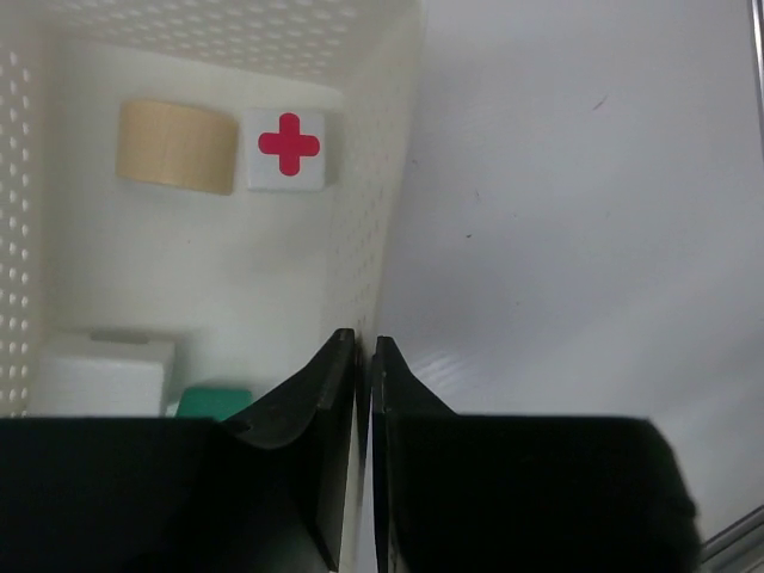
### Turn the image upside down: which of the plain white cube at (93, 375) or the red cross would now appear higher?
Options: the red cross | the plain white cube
the plain white cube

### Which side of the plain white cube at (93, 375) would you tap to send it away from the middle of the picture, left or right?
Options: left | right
right

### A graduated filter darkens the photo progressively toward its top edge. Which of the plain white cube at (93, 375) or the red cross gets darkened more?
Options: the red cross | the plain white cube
the red cross

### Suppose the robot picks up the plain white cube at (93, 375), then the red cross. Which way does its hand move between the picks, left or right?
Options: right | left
right

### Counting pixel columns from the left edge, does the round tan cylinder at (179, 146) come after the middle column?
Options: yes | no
no

